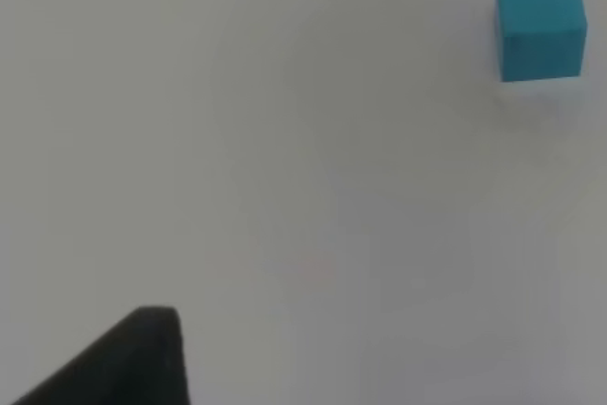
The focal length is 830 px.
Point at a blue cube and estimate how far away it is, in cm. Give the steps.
Position in the image: (541, 15)
Edges: (497, 26), (585, 19)
Apparent size = sqrt((585 - 497)^2 + (26 - 19)^2) = 88 px
Actual size ≈ 4.0 cm
Distance from the camera = focal length * actual size / apparent size = 830 * 4.0 / 88 = 37.7 cm
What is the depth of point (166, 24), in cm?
45.4
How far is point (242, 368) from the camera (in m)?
0.351
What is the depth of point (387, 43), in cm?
43.6
